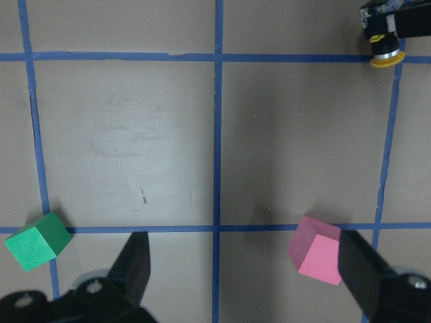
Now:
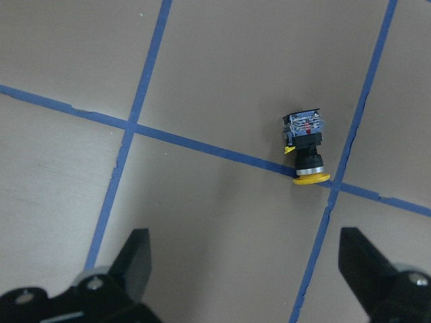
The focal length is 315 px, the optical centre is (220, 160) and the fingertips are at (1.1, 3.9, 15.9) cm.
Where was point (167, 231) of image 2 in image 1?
[267, 134]
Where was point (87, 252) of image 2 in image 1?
[212, 165]
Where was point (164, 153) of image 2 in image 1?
[250, 71]
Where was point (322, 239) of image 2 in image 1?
[395, 108]
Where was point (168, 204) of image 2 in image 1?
[263, 113]
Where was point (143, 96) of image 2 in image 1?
[221, 28]
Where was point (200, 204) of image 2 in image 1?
[289, 106]
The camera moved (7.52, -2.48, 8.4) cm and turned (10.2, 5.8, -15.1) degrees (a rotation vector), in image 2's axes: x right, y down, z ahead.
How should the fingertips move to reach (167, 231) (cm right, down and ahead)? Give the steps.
In image 1: (267, 134)
Lens distortion: small
Without the rotation = (267, 134) rotated by (-10.2, -5.8, 15.1) degrees = (233, 199)
Parallax in x = 233 - 167 = 66 px
Pixels from centre = 233 - 220 = 13 px
Depth = (focal length * move right - pixels from centre * move ahead) / parallax = (315 * 7.52 - 13 * 8.4) / 66 = (2368.8 - 109.2) / 66 = 2259.6 / 66 = 34.2 cm
Right of the camera = (x - centre x) * depth / focal length = (167 - 220) * 34.2 / 315 = -5.8 cm
Down from the camera = (y - centre y) * depth / focal length = (231 - 160) * 34.2 / 315 = 7.7 cm
From the fingertips = (right, down, depth) - fingertips = (-5.8, 7.7, 34.2) - (1.1, 3.9, 15.9) = (-6.9, 3.8, 18.3) cm
Between the fingers? no
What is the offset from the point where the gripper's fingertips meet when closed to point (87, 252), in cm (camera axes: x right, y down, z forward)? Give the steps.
In image 1: (212, 165)
Lens distortion: small
Without the rotation = (212, 165) rotated by (-10.2, -5.8, 15.1) degrees = (171, 215)
Parallax in x = 171 - 87 = 84 px
Pixels from centre = 171 - 220 = -49 px
Depth = (focal length * move right - pixels from centre * move ahead) / parallax = (315 * 7.52 - (-49) * 8.4) / 84 = (2368.8 - (-411.6)) / 84 = 2780.4 / 84 = 33.1 cm
Right of the camera = (x - centre x) * depth / focal length = (87 - 220) * 33.1 / 315 = -14.0 cm
Down from the camera = (y - centre y) * depth / focal length = (252 - 160) * 33.1 / 315 = 9.7 cm
From the fingertips = (right, down, depth) - fingertips = (-14.0, 9.7, 33.1) - (1.1, 3.9, 15.9) = (-15.1, 5.8, 17.2) cm
Between the fingers? no
